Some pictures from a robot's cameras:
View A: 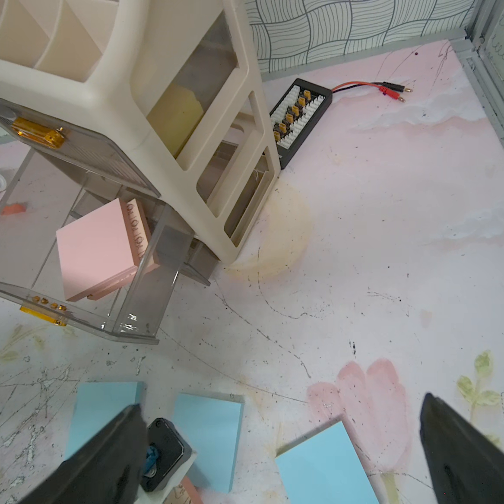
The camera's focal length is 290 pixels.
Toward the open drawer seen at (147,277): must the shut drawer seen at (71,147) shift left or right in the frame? Right.
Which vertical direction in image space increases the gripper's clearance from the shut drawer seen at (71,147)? Down.
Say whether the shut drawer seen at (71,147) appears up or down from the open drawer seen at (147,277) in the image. Up.
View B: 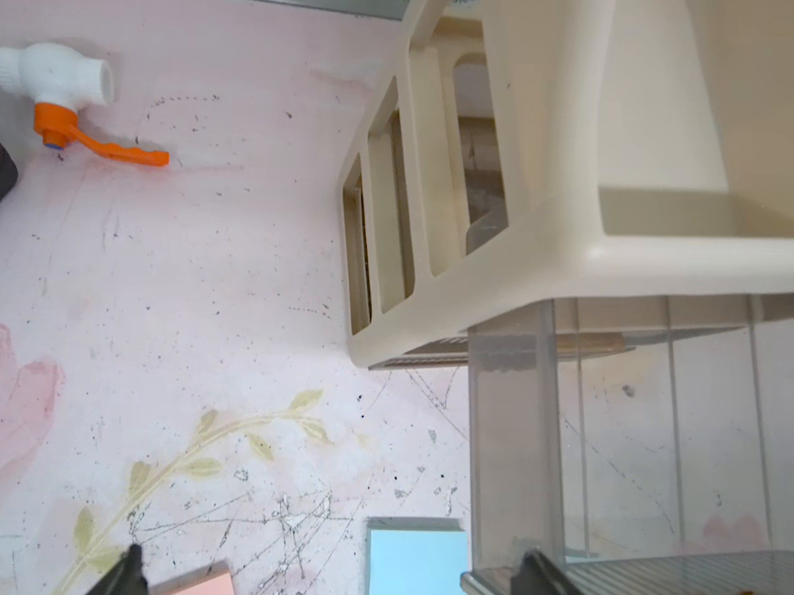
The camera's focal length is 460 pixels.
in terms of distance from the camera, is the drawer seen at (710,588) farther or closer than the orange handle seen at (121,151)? Closer.
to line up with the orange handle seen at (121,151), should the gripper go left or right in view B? Left.
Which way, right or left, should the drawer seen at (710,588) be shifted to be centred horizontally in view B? Left.
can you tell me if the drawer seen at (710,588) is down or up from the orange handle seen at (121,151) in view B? Down.
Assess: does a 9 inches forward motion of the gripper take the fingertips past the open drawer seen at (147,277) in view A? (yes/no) Yes.
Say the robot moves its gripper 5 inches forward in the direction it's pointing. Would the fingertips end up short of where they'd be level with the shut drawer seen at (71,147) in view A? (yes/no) Yes.
